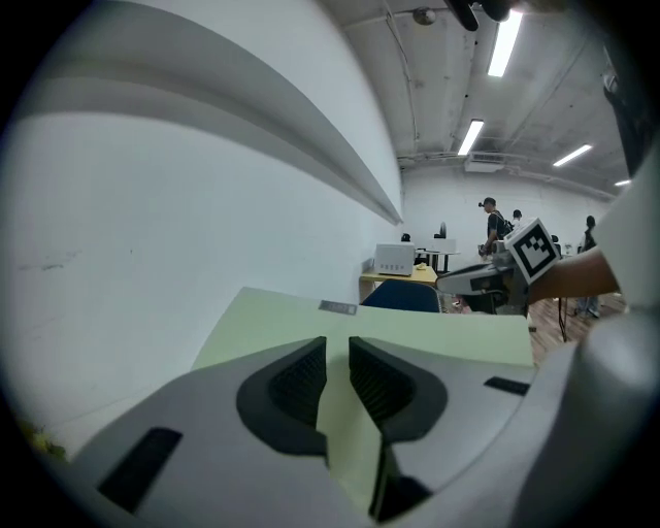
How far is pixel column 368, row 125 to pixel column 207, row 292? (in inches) 52.8 in.
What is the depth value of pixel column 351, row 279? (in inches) 43.9 in.
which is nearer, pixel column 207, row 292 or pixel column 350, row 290 Pixel column 207, row 292.
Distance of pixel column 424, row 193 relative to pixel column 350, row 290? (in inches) 161.1 in.
